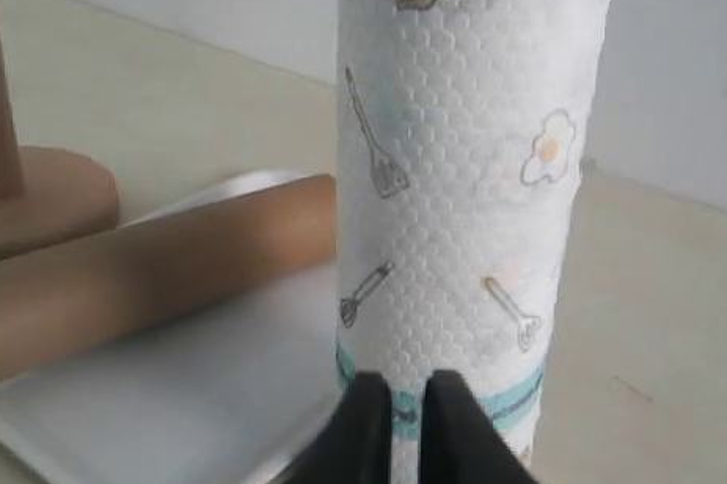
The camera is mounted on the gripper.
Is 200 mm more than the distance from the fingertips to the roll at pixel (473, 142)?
yes

